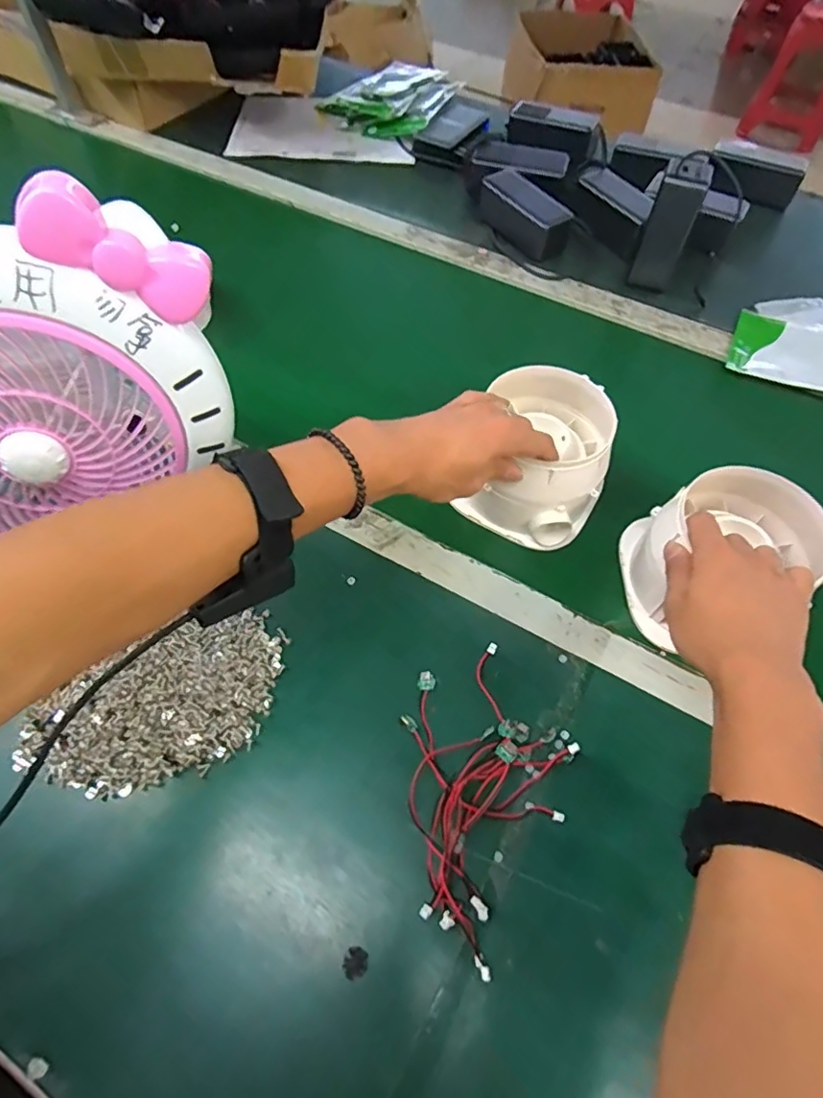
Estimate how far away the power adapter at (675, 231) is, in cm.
68.6
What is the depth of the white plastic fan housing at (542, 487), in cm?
51.4
